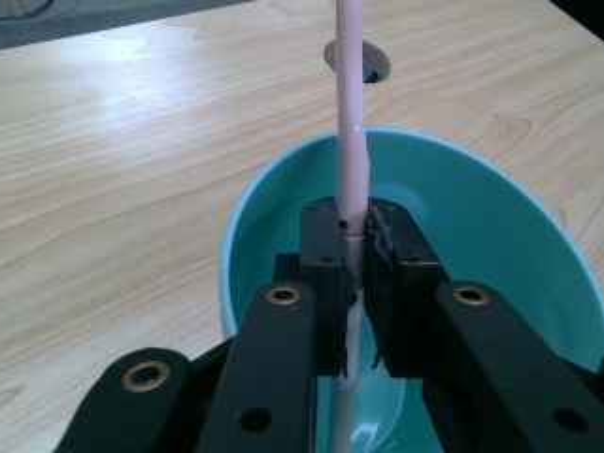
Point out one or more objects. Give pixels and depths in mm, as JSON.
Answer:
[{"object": "pink handle", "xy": [348, 97], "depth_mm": 100}]

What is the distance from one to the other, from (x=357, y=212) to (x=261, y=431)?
6.2 cm

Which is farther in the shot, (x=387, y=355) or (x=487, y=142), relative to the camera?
(x=487, y=142)

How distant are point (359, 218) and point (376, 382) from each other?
0.092 m

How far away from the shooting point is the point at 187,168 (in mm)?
216

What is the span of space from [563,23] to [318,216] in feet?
1.413

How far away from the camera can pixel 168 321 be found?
17.2 cm

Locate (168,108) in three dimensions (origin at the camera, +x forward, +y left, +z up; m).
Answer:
(0.237, 0.076, 0.068)

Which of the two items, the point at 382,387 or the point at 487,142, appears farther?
the point at 487,142

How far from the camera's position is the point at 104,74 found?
9.51 inches

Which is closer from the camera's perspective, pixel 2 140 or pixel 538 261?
pixel 538 261

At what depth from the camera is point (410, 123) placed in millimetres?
271

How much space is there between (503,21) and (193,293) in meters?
0.369

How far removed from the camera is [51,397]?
0.492ft

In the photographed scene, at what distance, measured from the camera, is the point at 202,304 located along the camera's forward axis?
179 millimetres

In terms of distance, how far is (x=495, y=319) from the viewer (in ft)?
0.212

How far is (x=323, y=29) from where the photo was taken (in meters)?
0.309

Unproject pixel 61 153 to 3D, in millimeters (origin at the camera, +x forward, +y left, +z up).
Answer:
(207, 121, 36)
